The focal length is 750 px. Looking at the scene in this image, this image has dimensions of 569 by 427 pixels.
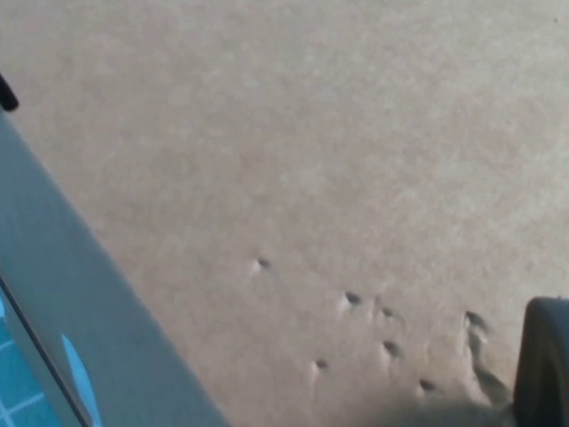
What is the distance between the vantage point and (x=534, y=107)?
0.16 m

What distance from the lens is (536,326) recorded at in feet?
0.36

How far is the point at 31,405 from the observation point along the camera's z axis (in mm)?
398

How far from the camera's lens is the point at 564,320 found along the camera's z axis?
0.11m

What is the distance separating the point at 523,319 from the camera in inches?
5.00

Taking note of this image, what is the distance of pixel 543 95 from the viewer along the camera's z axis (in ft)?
0.53
